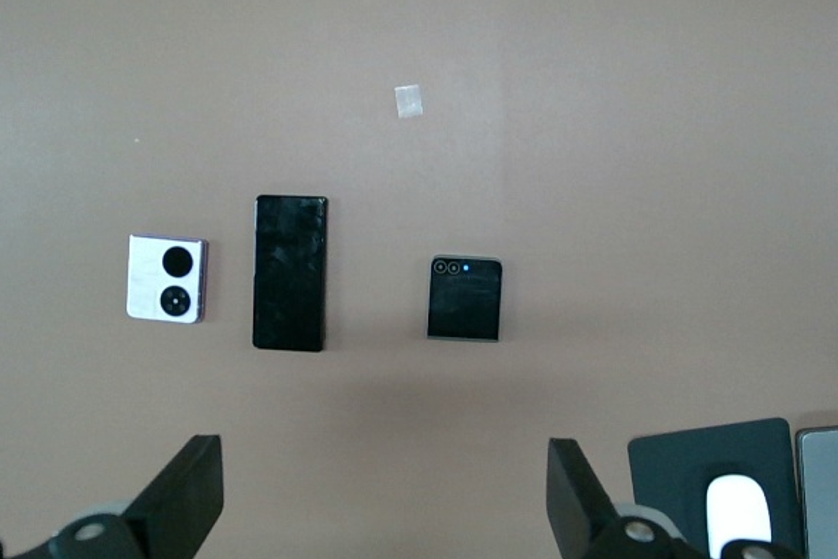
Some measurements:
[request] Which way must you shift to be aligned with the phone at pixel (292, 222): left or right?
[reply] The phone at pixel (292, 222)? left.
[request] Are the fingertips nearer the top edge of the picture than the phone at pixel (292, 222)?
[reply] No.
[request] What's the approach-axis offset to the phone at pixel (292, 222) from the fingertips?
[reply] The phone at pixel (292, 222): 391 mm.
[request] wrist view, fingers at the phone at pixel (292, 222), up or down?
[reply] Move up in the image.
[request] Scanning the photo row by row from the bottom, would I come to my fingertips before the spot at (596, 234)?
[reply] Yes.
